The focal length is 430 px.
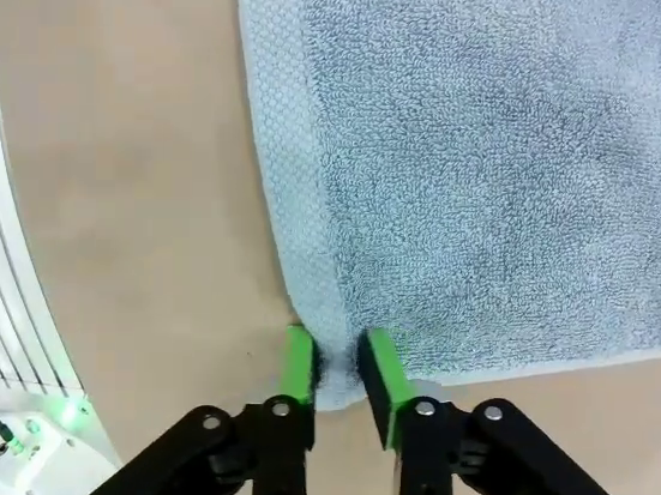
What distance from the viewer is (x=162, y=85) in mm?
118

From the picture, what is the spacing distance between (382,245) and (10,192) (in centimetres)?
30.6

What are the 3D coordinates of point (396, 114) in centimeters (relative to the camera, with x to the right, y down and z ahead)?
(1.9, -3.9, 12.1)

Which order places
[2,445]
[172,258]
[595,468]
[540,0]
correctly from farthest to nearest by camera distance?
[2,445] → [595,468] → [172,258] → [540,0]

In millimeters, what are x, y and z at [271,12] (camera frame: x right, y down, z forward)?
(-17, -66, 110)

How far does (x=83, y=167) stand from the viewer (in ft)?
0.420

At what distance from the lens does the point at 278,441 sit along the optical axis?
93 mm

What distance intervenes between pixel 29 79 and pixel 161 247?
0.077 m

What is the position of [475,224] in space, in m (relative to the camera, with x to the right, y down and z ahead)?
(0.047, -0.007, 0.134)

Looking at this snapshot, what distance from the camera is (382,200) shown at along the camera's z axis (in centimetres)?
13.2

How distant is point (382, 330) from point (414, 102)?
7.6cm

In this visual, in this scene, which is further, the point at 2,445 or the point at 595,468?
the point at 2,445

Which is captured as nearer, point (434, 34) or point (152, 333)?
point (434, 34)

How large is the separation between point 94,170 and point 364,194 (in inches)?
3.51

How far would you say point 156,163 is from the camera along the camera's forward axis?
128 millimetres

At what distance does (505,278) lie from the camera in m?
0.142

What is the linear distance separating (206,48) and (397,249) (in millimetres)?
86

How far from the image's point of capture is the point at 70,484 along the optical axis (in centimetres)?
32.8

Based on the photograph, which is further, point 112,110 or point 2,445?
point 2,445

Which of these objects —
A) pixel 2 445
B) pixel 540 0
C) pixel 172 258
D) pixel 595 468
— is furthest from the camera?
pixel 2 445

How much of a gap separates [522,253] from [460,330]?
35mm

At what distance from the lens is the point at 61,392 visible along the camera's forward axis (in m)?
0.354

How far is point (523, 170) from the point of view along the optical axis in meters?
0.127
